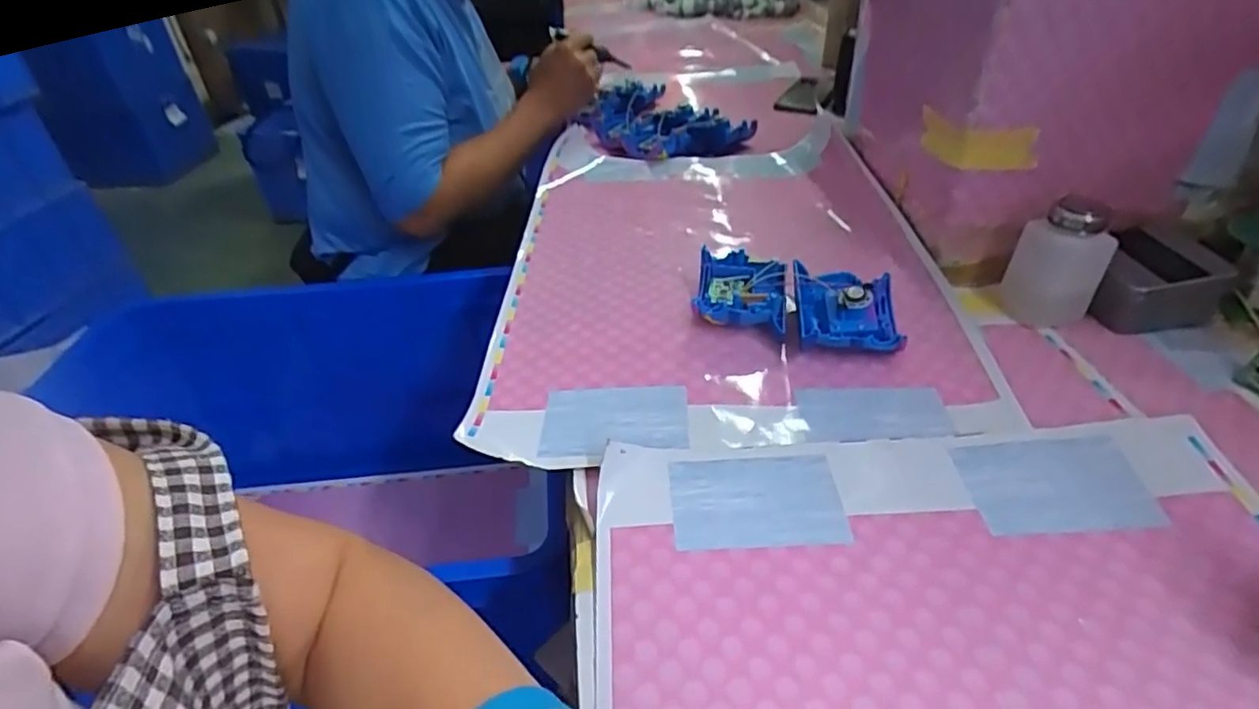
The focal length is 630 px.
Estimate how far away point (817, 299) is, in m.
0.522
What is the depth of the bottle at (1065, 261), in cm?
52.5
